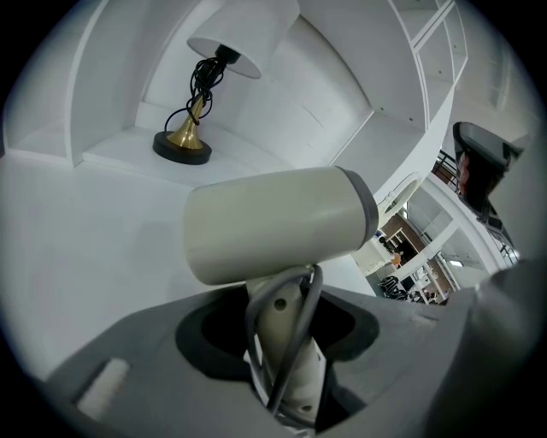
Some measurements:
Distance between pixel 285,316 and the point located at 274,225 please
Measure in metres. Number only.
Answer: 0.05
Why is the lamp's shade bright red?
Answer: The lamp's shade isn't red; it's white.
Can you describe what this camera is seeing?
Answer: A small table lamp stands on a white surface beside white walls or panels, with a pale cylindrical object and grey cables in front of the camera. On the right, past the white panels, there is a cluttered room in the background. The view is distorted by a wide-angle lens, with dark corners.
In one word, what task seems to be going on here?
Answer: Unclear
